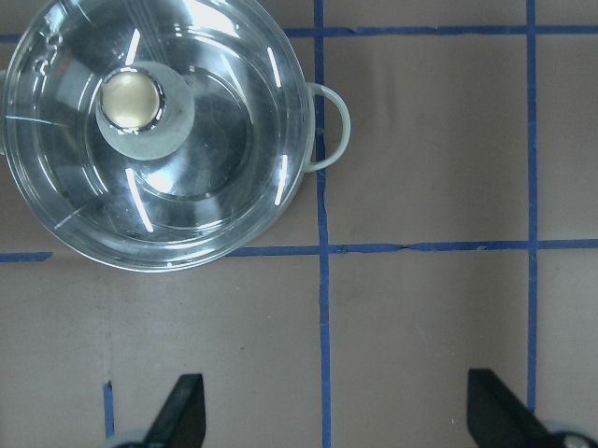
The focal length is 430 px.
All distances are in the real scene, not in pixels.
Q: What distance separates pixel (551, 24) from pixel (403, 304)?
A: about 35.3 centimetres
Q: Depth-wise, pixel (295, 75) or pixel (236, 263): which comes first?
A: pixel (295, 75)
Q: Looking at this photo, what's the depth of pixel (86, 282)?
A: about 48.3 centimetres
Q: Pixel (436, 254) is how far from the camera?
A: about 48.7 centimetres
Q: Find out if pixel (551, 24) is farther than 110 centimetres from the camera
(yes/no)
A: no
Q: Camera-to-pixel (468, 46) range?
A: about 47.5 centimetres
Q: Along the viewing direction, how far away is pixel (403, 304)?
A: about 48.9 centimetres
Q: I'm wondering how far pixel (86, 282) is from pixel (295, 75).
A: about 33.1 centimetres
